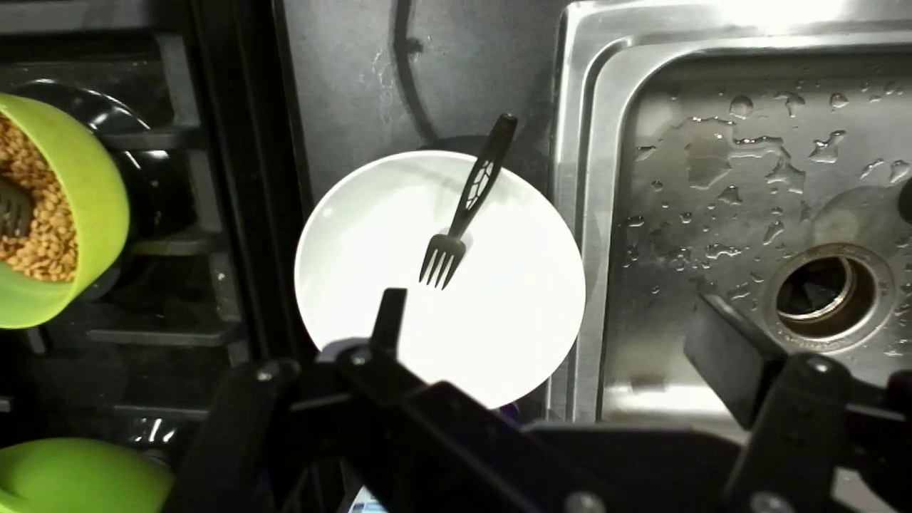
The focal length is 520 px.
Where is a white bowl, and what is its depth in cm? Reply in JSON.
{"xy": [521, 285], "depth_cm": 35.0}
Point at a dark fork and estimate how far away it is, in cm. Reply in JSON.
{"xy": [471, 195], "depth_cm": 30.2}
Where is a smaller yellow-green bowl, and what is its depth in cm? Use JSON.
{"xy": [100, 200], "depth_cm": 25.2}
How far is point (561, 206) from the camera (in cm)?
36.5
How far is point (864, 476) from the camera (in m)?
0.116
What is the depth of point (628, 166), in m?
0.475
